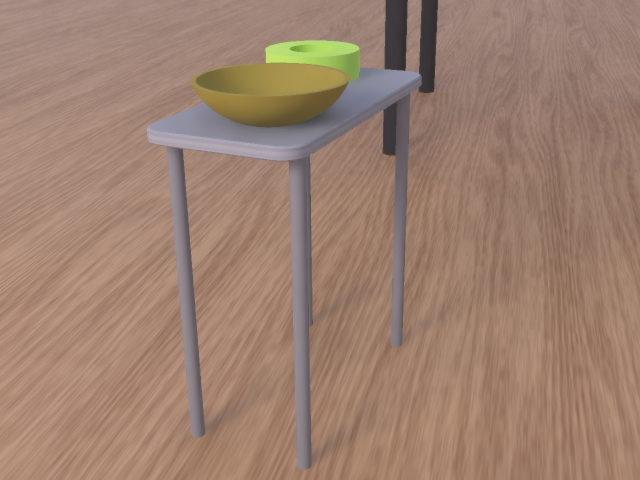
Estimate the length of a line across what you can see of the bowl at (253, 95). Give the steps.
Real span ≈ 7.7 cm
Opposite edges: (197, 95), (341, 95)
Span in the image = 341 − 197 = 144 px
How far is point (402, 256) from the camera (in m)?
0.617
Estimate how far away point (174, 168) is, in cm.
46.9
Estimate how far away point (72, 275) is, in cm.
77.3
